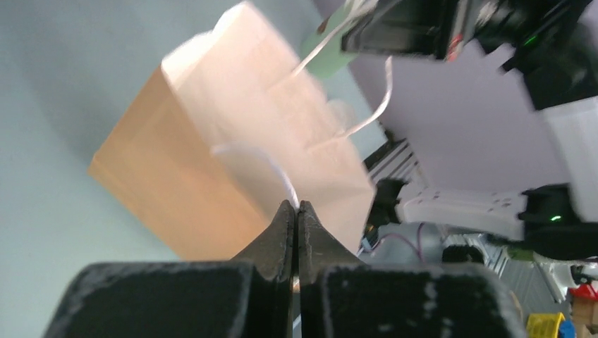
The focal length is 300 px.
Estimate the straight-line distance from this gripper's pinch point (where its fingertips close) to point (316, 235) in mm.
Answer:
53

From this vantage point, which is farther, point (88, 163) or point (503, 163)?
point (503, 163)

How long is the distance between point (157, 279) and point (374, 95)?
0.871m

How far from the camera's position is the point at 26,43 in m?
0.423

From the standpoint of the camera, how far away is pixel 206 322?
3.0cm

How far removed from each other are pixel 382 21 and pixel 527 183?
686 millimetres

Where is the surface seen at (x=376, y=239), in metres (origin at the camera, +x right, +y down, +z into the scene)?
(0.183, 0.167, 0.725)

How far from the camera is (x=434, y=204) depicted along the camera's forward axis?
514 mm

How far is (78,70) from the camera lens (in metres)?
0.451

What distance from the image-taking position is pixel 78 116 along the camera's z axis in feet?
1.440

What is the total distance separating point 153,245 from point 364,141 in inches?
21.18

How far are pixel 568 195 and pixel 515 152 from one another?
0.330 metres

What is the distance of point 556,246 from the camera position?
0.407 meters

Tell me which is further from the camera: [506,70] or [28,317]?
[28,317]

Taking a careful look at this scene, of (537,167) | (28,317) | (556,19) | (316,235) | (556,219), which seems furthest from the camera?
(537,167)

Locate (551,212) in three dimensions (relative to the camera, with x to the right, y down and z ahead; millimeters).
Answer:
(346, 58, 413)

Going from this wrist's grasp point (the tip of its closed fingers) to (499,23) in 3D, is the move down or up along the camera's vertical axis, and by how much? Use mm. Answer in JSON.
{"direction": "up", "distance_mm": 151}

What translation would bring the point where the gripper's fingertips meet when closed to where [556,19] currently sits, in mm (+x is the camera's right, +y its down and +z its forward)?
(232, -154, 122)

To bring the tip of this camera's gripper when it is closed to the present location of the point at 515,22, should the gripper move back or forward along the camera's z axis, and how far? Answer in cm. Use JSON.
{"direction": "forward", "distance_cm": 12.5}

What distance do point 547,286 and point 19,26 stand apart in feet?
5.689

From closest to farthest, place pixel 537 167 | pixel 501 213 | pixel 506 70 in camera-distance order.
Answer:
pixel 506 70 → pixel 501 213 → pixel 537 167

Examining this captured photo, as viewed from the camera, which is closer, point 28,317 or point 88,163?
point 28,317

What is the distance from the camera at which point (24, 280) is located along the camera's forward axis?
14.60 inches

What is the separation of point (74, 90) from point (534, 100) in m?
0.592

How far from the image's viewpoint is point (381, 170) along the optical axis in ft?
2.593

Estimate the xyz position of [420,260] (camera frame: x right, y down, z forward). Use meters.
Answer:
(0.320, 0.242, 0.805)

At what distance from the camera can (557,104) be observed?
0.301 metres
